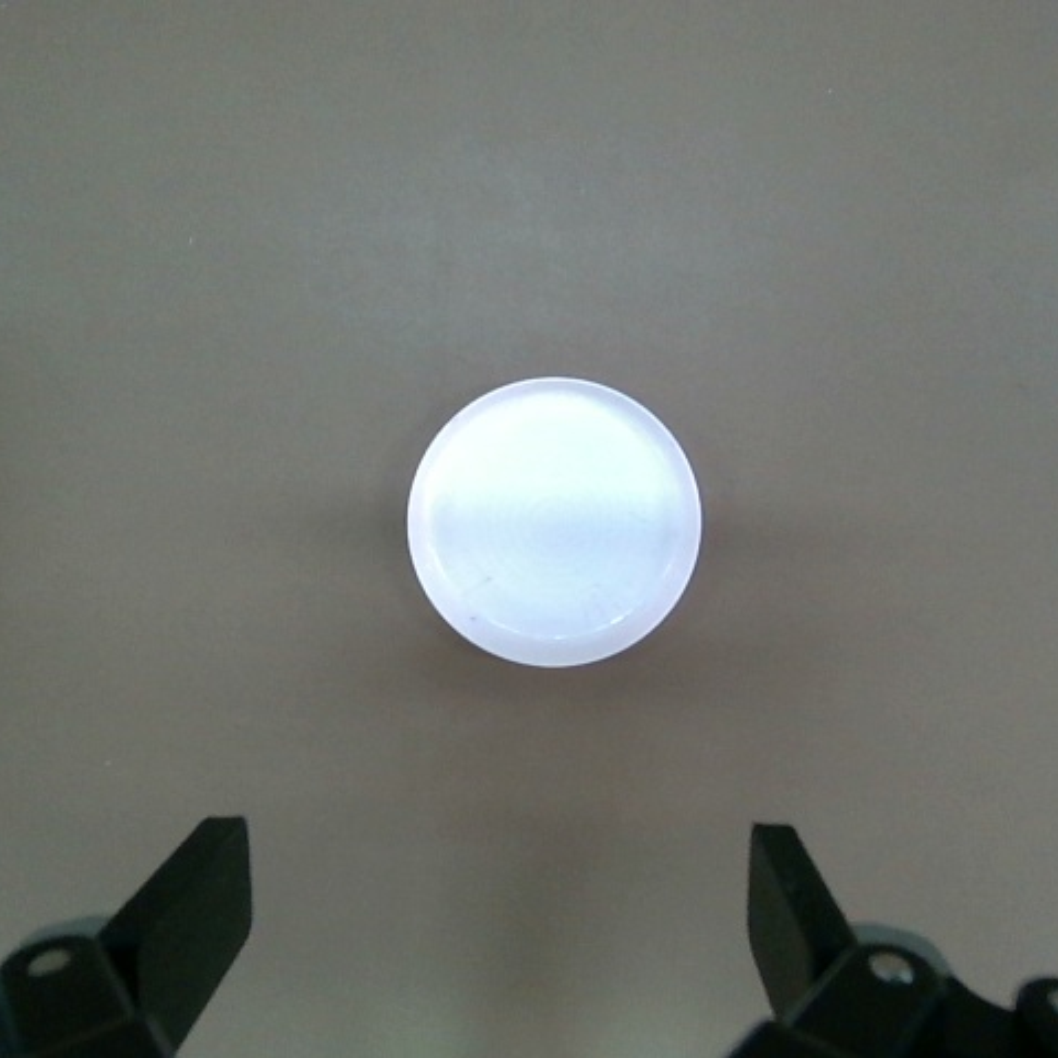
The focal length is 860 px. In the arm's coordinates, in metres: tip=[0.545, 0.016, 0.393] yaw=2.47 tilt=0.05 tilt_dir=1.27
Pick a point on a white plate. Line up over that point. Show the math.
White plate: at (554, 497)
Spot straight below the gripper: (530, 530)
Gap right in the picture ≈ 0.016 m
Gap up in the picture ≈ 0.020 m
Picture right, in the arm's axes = (cos(yaw), sin(yaw)) = (cos(2.47), sin(2.47)) = (-0.783, 0.622)
Picture up, in the arm's axes = (-sin(yaw), cos(yaw)) = (-0.622, -0.783)
Move = gap right × picture right + gap up × picture up = 0.016 × (-0.783, 0.622) + 0.020 × (-0.622, -0.783) = (-0.025, -0.006) m
Goal = tip + move = (0.545, 0.016) + (-0.025, -0.006) = (0.520, 0.010) m
Length of the move = √((-0.025)² + (-0.006)²) = 0.026 m
Lined up before moving (within 0.02 m)? 0.026 ≥ 0.02, so no
